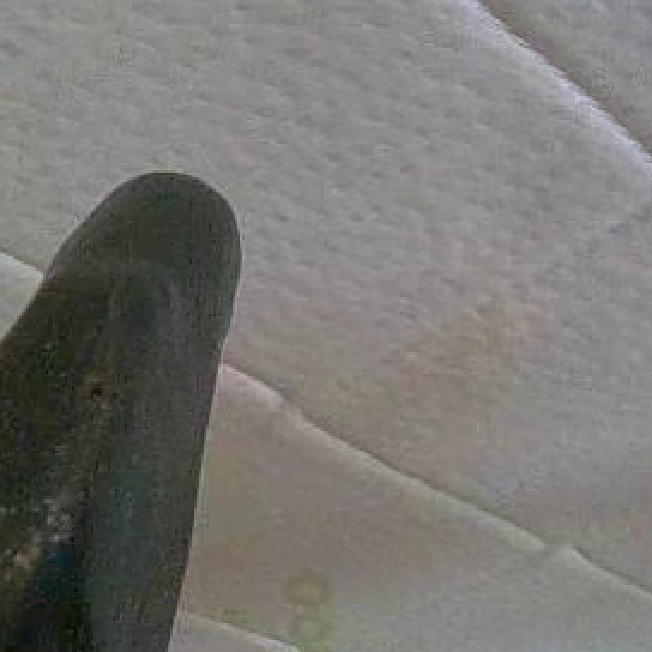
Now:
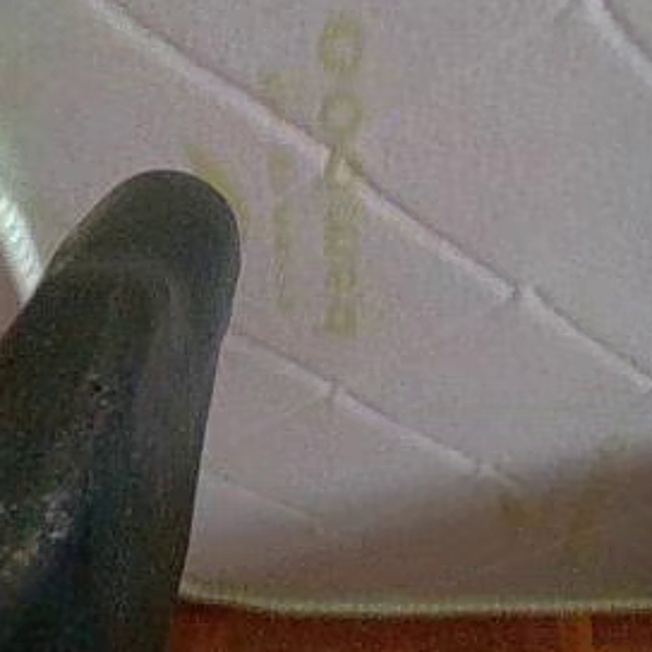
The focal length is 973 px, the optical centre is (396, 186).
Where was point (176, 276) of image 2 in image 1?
on the gripper
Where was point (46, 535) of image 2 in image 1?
on the gripper
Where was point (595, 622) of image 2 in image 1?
out of view
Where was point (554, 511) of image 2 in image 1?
out of view
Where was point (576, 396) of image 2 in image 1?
out of view
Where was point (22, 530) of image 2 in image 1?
on the gripper
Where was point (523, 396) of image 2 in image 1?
out of view
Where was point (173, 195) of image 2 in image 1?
on the gripper
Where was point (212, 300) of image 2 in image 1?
on the gripper
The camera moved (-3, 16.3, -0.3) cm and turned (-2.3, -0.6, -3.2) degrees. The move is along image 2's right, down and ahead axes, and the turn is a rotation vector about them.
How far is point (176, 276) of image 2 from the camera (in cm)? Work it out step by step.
Same point in image 1: it moves with the camera, so can't triangulate
Estimated depth ≈ 8.2 cm
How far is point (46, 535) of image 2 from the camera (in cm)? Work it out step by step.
Same point in image 1: it moves with the camera, so can't triangulate
Estimated depth ≈ 5.7 cm
